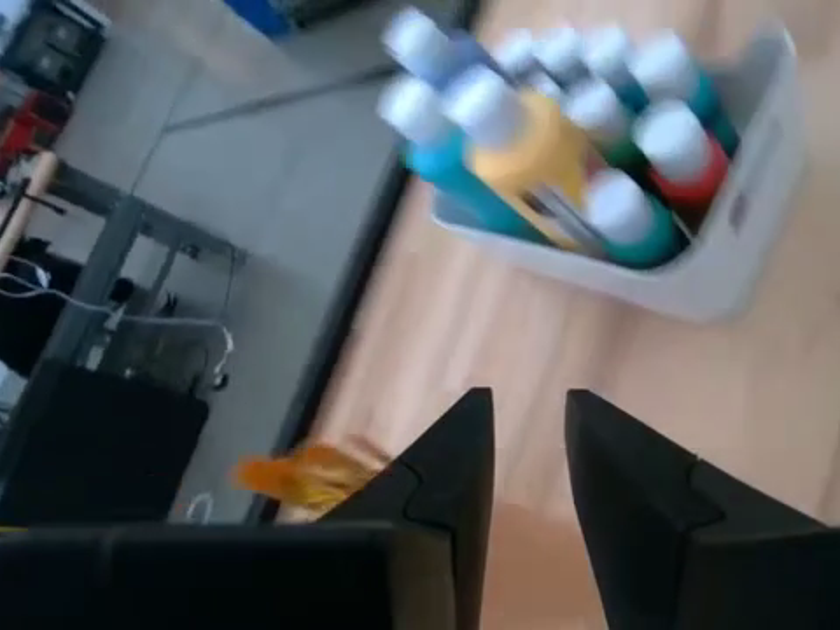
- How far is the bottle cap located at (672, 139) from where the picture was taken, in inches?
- 9.8 inches
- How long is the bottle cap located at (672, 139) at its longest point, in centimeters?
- 3.9 centimeters
